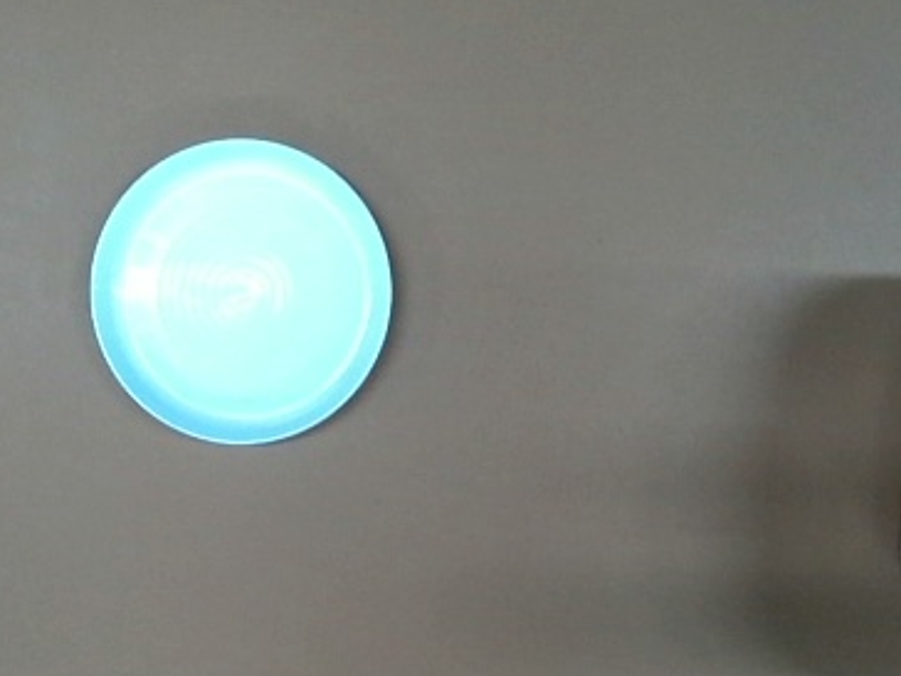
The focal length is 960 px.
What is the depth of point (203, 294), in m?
0.596
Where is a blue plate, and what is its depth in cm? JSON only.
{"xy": [240, 272], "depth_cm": 59.3}
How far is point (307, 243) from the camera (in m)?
0.589
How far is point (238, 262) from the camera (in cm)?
59.3
